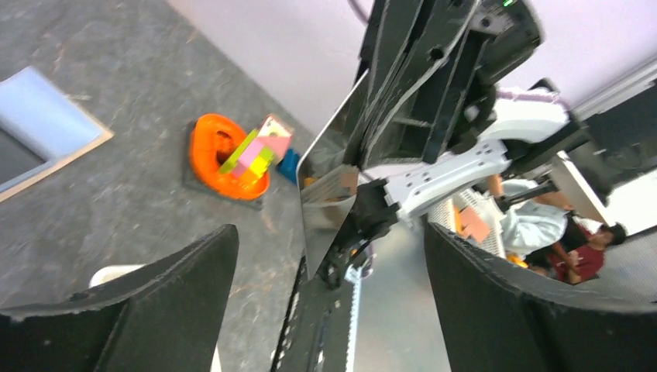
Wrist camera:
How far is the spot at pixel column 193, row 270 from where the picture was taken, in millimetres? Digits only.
100
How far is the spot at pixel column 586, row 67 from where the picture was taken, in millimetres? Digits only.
720
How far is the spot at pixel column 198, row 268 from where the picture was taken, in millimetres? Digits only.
103
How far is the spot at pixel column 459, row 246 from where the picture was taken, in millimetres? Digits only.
109
